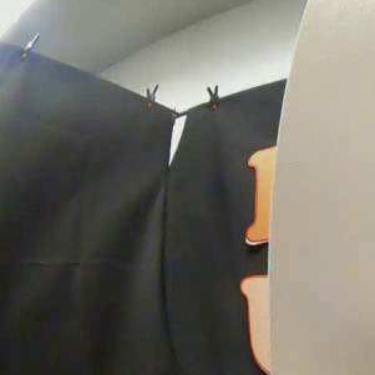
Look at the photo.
Question: How far away does pixel x=258, y=370 sit from the point where this was shot, in centimeters? A rough figure will do. Tell me briefly.
Answer: That's 94 cm.

Question: Would you say pixel x=112, y=121 lies more than 60 cm from where the camera is?
Answer: Yes.

Question: Compute the depth of pixel x=202, y=153 in camera coordinates. I need it in centimeters. A rough figure will do. Tell me briefly.
Answer: Depth: 134 cm.

Question: how about pixel x=141, y=292, is it farther than 300 cm from the camera
Answer: No.

Question: Work out how far pixel x=187, y=49 is from the camera's viewpoint. I need it in centimeters. A rough figure will do. Tell me briefly.
Answer: Its depth is about 172 cm.

Question: How far is pixel x=258, y=370 to pixel x=112, y=121, in centimeters? A rough figure will do. Tell me briefly.
Answer: 99 cm or so.

Question: Guess how far pixel x=198, y=236 is from the lens. I need it in centimeters. A rough figure will do. Tell me briefly.
Answer: Maybe 121 cm.

